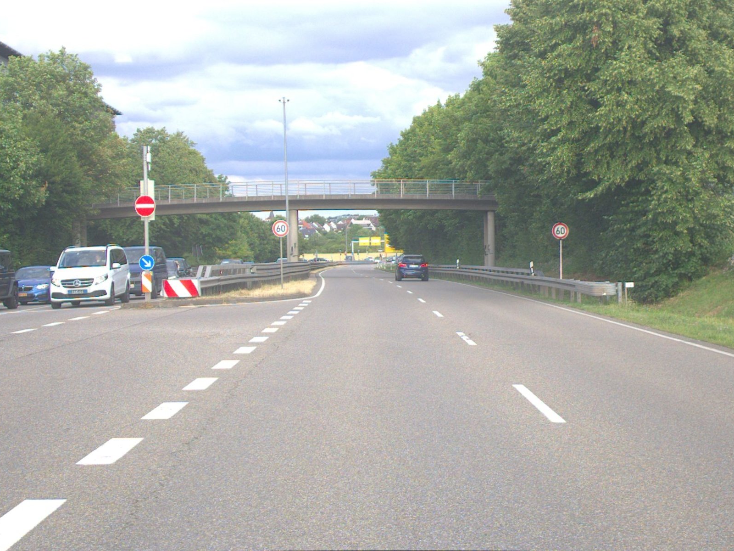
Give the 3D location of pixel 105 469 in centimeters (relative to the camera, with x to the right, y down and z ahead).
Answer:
(-182, 134, 1100)

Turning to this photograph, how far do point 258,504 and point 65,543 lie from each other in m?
1.57

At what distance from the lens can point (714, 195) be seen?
154 feet

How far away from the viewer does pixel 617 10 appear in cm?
4709

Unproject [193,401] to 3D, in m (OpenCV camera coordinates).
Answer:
(-1.76, 1.27, 16.02)

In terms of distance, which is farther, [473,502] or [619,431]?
[619,431]

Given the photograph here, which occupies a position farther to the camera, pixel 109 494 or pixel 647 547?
pixel 109 494

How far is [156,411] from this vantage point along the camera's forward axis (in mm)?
15039

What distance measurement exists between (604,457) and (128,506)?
13.0ft

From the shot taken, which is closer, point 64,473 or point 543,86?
point 64,473

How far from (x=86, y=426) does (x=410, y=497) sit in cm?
485

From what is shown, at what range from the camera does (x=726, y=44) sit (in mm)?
49603

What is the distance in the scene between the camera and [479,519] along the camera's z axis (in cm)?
909

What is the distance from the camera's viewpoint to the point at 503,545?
8.19 meters

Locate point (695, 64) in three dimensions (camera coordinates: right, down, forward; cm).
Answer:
(987, -629, 4712)

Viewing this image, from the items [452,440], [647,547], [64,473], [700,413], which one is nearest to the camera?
[647,547]

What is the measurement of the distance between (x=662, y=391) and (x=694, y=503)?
25.5ft

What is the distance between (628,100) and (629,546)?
39825 millimetres

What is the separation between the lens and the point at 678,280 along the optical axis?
48.3m

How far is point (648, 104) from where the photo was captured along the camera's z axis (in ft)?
153

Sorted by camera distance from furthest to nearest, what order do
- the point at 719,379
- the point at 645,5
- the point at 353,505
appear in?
1. the point at 645,5
2. the point at 719,379
3. the point at 353,505

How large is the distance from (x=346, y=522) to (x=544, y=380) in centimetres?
1027

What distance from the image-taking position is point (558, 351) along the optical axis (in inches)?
958
